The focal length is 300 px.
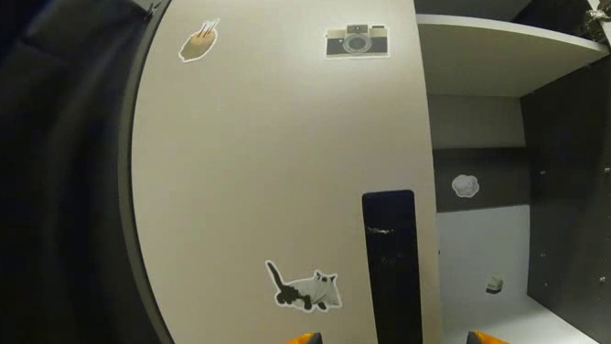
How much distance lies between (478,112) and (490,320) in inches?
16.36

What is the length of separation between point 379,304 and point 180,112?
0.737ft

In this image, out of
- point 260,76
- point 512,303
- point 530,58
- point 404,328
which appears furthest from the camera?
point 512,303

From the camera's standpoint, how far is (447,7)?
15.36 inches

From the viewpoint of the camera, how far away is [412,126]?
184 millimetres

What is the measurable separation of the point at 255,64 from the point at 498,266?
52.2 cm

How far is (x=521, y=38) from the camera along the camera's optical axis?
0.711 feet

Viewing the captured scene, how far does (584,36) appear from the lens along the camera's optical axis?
0.657 ft

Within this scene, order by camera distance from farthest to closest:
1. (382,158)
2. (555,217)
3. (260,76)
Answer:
(555,217) → (260,76) → (382,158)

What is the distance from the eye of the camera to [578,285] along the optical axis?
241 millimetres

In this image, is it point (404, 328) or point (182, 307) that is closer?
point (404, 328)

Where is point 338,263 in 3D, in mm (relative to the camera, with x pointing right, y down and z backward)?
(21, 71, -193)

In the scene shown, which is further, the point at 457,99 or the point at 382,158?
the point at 457,99

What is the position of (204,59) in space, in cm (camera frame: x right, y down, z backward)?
(-9.6, -11.2, -23.1)

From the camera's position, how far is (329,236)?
0.195 meters

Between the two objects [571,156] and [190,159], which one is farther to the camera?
[571,156]

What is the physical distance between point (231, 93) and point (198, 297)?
0.615 ft

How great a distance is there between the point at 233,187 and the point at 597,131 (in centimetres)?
40.2

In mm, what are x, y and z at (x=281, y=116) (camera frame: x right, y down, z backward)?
(-19, -45, -209)

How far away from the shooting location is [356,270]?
19.0cm

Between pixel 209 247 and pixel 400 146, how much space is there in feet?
0.549

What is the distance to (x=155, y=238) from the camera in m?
0.231

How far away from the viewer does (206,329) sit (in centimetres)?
21.9
